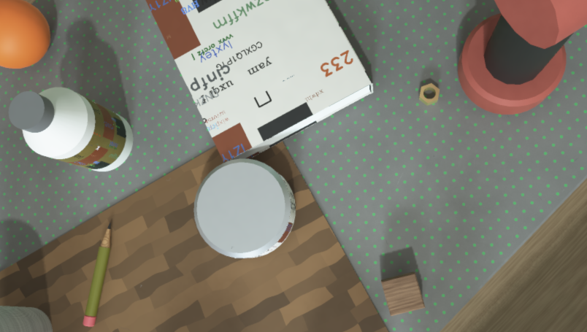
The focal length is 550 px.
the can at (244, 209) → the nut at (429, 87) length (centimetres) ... 19
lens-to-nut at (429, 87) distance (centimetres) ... 49
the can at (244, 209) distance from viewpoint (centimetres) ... 46
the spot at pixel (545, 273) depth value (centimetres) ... 107
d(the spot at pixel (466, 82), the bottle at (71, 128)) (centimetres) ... 33
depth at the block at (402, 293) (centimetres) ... 44
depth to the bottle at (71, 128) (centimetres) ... 44
